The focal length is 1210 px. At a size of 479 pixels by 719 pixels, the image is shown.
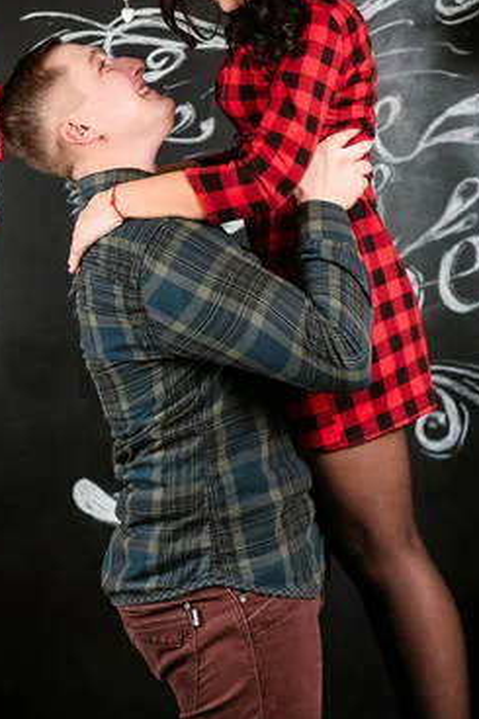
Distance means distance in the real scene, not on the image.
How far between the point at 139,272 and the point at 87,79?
0.39 metres

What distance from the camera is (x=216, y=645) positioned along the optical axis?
1.79 metres

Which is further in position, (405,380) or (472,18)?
(472,18)

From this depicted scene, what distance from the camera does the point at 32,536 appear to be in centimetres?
321

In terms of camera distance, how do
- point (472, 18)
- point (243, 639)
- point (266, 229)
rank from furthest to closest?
point (472, 18), point (266, 229), point (243, 639)

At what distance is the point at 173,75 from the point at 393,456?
1356 millimetres

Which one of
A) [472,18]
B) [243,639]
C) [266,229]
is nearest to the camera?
[243,639]

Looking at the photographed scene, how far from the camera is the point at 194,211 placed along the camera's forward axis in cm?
185

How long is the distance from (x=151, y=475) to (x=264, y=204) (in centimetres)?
45

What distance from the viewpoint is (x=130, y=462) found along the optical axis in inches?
74.6

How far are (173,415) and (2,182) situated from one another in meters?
1.51

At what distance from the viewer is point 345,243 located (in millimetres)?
1804

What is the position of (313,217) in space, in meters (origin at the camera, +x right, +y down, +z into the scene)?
(0.11, -0.22, 1.82)

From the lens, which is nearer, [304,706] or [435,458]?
[304,706]

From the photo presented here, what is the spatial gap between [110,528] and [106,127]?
1477 millimetres

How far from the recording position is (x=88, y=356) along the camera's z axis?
188 cm

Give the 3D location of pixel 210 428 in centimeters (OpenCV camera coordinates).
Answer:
(-4, 11, 184)

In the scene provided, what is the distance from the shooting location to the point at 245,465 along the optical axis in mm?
1842

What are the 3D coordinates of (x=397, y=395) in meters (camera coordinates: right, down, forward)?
(0.27, 0.06, 2.06)

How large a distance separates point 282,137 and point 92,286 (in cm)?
37

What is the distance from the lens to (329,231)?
5.93 feet

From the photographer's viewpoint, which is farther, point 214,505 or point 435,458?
point 435,458

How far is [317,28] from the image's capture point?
1.90m
